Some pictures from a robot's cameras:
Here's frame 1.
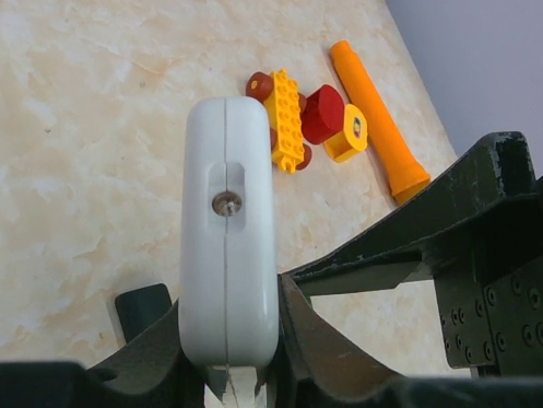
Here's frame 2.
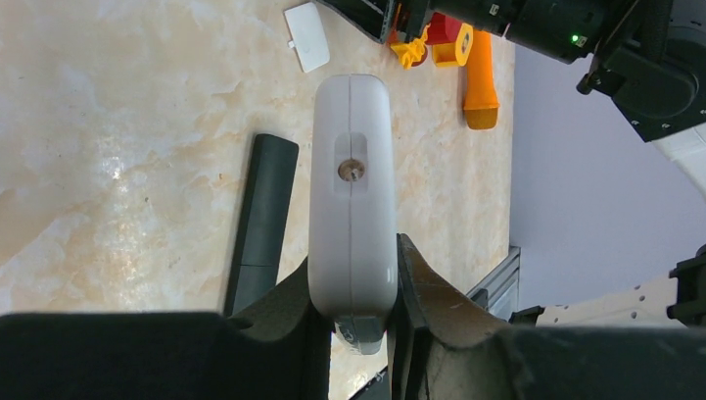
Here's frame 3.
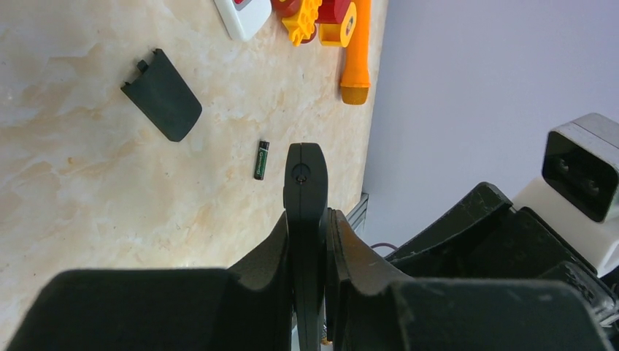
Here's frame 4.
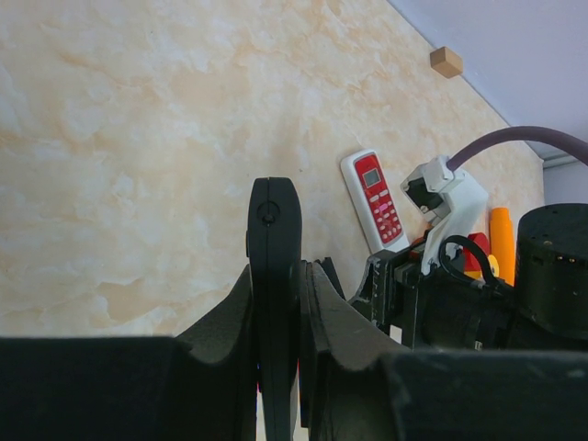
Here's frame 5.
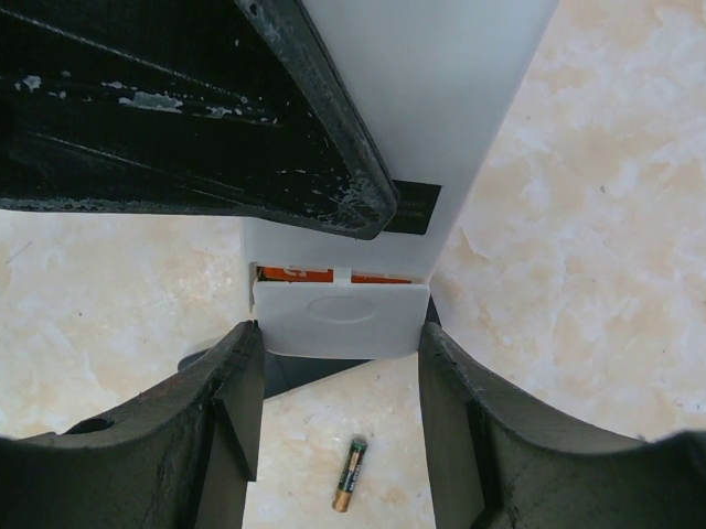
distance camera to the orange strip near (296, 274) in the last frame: 132mm
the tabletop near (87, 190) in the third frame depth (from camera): 188mm
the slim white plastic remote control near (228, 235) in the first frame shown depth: 89mm
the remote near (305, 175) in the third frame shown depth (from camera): 100mm
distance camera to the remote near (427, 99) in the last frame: 86mm
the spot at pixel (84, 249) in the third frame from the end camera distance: 193mm
